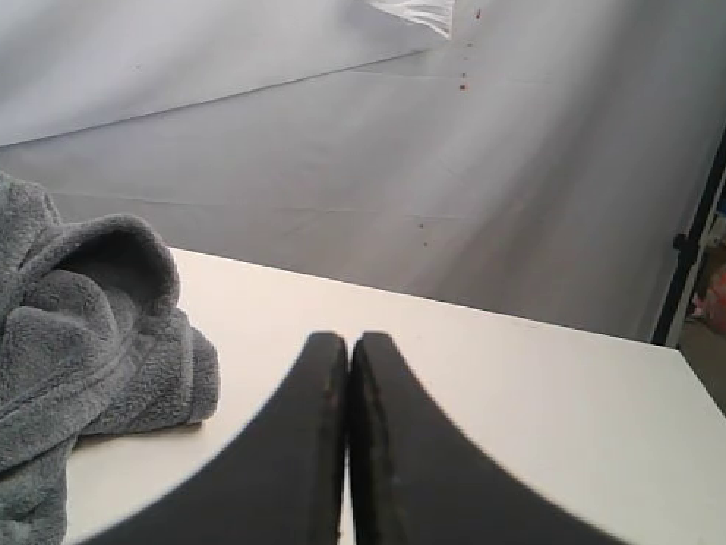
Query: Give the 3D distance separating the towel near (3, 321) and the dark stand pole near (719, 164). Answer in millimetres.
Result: Roughly 1124 millimetres.
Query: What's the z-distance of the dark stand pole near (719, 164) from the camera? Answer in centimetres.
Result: It's roughly 120.0 centimetres from the lens.
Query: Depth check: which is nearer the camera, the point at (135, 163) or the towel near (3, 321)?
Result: The closer one is the towel near (3, 321).
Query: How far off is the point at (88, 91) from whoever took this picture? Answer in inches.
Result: The point at (88, 91) sits about 45.1 inches away.
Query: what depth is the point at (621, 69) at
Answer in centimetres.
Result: About 116.5 centimetres from the camera.
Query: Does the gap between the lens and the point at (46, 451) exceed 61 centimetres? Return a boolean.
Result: false
